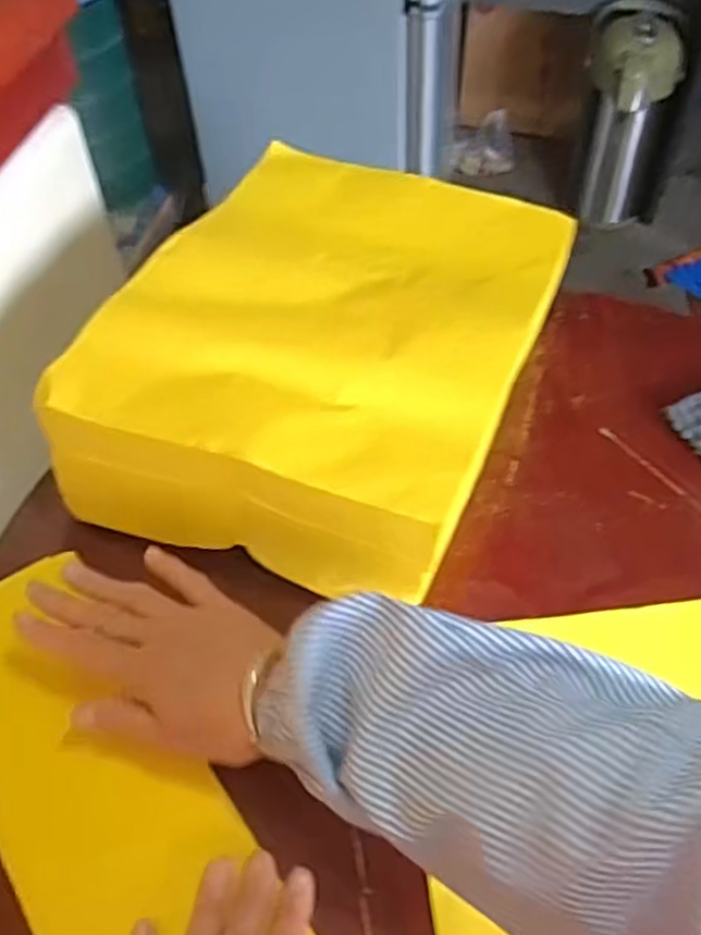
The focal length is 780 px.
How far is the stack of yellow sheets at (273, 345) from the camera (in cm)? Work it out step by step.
Edge pixels: (45, 368), (470, 497)
True size ≈ 32.8 cm
Size in pixels = √((470 - 45)² + (497 - 368)²) = 444 px
Distance from the camera = focal length × true size / size in pixels = 780 × 32.8 / 444 = 57.6 cm
